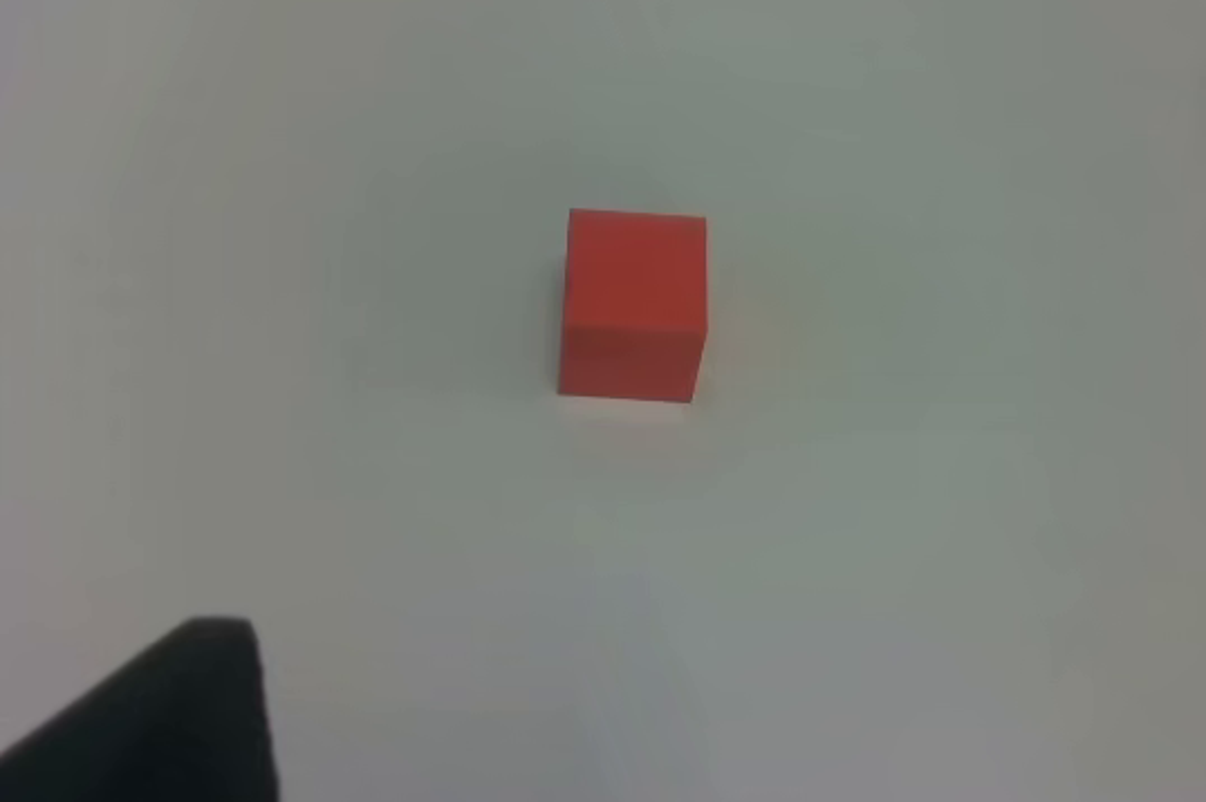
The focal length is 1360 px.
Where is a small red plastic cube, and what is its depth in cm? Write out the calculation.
Pixel: (635, 287)
Edges: (630, 397), (641, 213)
Size in the image = sqrt((641 - 630)^2 + (397 - 213)^2) = 184 px
True size ≈ 5.4 cm
Depth = focal length * true size / size in the image = 1360 * 5.4 / 184 = 39.9 cm
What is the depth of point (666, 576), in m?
0.37
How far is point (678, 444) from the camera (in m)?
0.40
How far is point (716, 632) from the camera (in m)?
0.37
